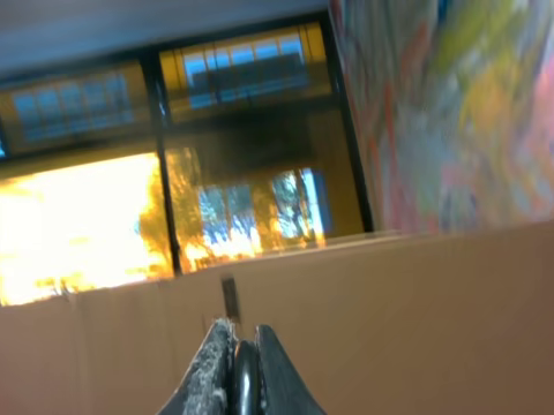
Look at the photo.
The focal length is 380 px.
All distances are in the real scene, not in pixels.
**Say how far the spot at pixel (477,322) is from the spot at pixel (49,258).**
The distance separating the spot at pixel (477,322) and the spot at pixel (49,258) is roughly 2.93 m.

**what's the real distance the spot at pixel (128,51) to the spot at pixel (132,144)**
As the crow flies, the spot at pixel (128,51) to the spot at pixel (132,144) is 0.72 m.

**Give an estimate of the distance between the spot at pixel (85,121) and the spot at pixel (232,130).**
The vector from the spot at pixel (85,121) to the spot at pixel (232,130) has a length of 1.13 m.

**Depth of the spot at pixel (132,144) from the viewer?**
From the viewpoint of this photo, the spot at pixel (132,144) is 2.70 m away.

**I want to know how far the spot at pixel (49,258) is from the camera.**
Seen from the camera, the spot at pixel (49,258) lies at a depth of 2.67 m.

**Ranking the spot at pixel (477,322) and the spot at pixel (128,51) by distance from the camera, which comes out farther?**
Given the spot at pixel (477,322) and the spot at pixel (128,51), the farther one from the lens is the spot at pixel (128,51).

